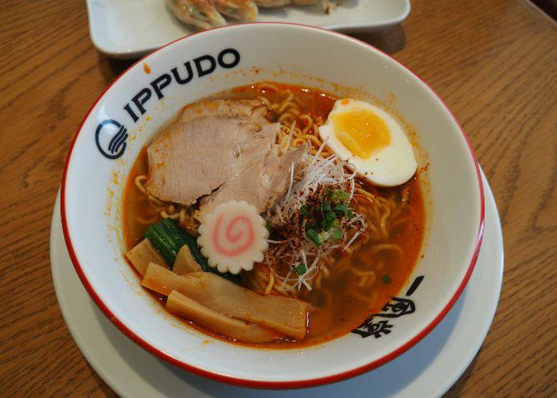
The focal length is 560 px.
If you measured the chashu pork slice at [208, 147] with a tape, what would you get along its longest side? Looks like 84 millimetres.
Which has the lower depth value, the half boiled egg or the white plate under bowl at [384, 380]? The nearer one is the white plate under bowl.
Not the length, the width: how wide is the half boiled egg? 40 millimetres, roughly.
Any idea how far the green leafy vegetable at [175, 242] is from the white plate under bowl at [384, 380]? 129 millimetres
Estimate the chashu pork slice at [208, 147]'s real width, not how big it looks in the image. My estimate is 49 millimetres.
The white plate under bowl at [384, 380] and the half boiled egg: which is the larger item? The white plate under bowl, in real size.
